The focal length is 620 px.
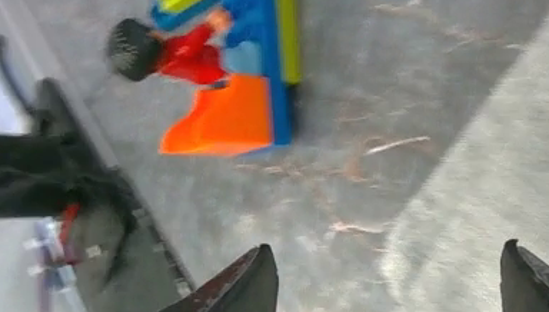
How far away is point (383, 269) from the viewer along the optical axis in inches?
10.11

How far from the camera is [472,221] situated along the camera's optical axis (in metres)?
0.22

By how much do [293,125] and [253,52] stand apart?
0.134 feet

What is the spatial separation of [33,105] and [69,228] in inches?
5.39

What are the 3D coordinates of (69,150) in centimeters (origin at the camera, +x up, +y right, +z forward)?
(0.3, -14.7, 49.3)

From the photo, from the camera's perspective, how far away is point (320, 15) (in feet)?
0.97

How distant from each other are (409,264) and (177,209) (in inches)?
7.59

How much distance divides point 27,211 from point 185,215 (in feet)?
0.48

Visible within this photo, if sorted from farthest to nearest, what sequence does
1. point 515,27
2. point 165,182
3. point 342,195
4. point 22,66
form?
point 22,66 > point 165,182 > point 342,195 > point 515,27

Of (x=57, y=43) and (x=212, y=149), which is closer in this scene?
(x=212, y=149)

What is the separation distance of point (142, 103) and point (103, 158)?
6.8 centimetres

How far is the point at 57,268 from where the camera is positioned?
1.789ft

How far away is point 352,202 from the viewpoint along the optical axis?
27.5cm

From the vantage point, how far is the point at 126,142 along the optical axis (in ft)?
1.52

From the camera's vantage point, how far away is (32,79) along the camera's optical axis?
620 millimetres

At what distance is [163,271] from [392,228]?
0.653 ft

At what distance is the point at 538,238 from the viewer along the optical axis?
197mm

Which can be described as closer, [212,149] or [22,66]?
[212,149]

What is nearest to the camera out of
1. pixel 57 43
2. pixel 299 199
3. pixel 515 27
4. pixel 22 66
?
pixel 515 27

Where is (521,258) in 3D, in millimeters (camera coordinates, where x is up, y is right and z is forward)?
(-22, 53, 124)

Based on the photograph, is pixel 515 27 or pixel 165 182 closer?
pixel 515 27

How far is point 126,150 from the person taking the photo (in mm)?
462

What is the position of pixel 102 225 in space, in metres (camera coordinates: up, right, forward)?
(-0.050, -0.119, 0.468)
